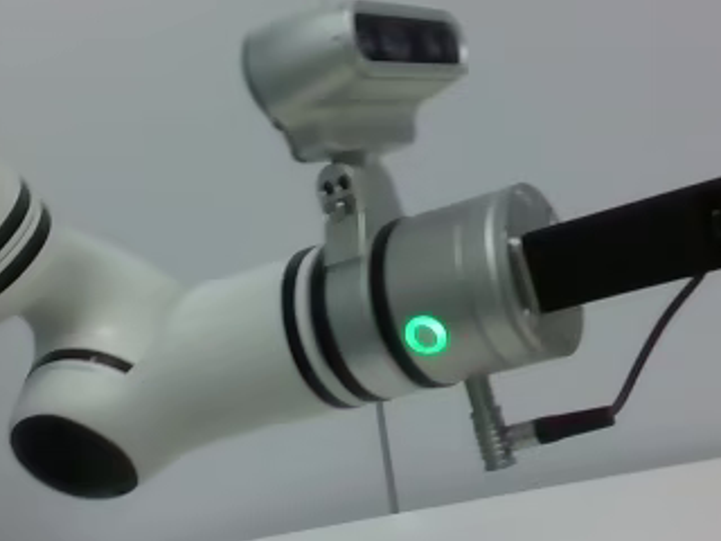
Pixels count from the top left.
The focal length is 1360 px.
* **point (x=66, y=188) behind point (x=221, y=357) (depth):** 29 centimeters
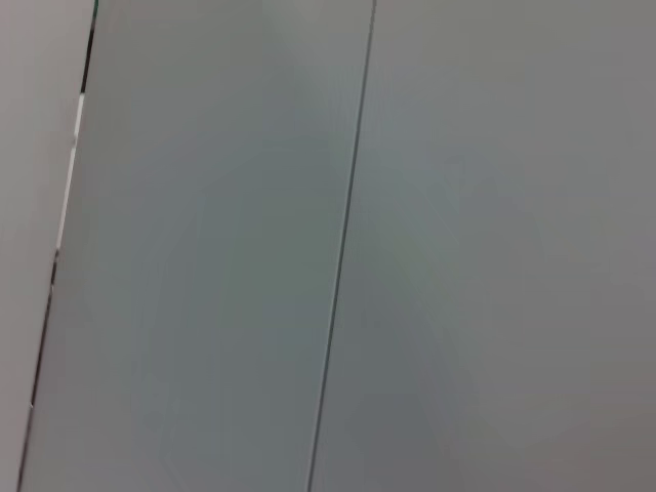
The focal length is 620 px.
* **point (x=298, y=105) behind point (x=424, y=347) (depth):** 8 centimeters
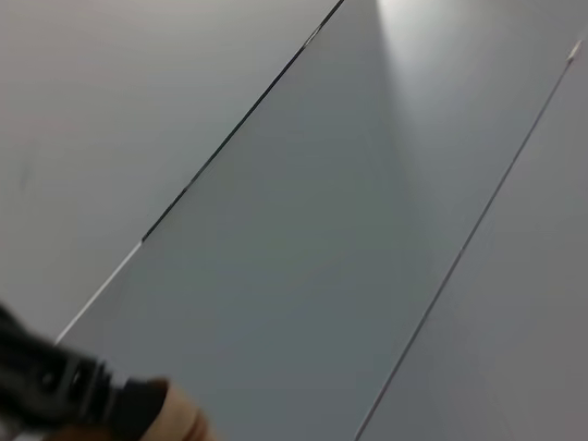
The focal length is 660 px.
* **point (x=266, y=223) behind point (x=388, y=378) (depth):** 12 centimeters
